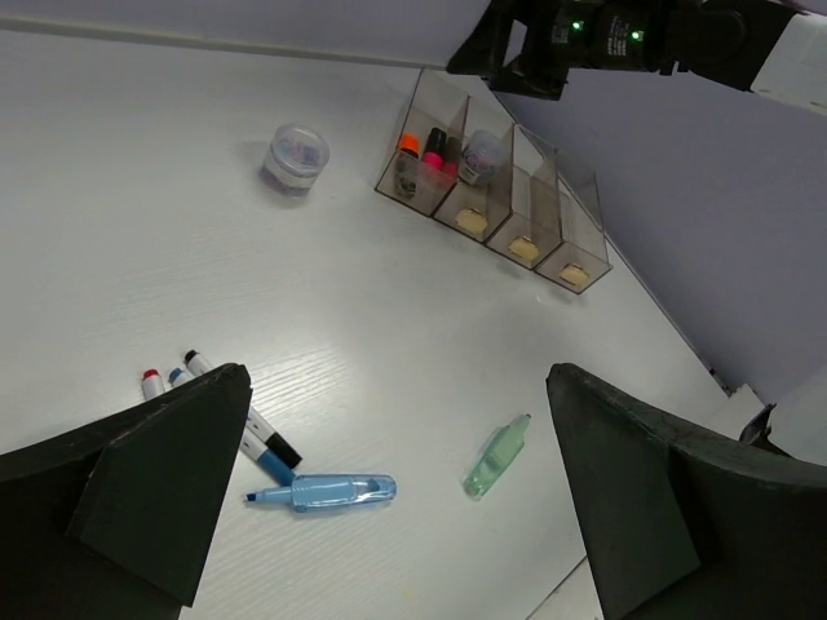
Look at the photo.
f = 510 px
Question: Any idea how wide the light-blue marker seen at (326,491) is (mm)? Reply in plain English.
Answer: The light-blue marker seen at (326,491) is approximately 25 millimetres in width.

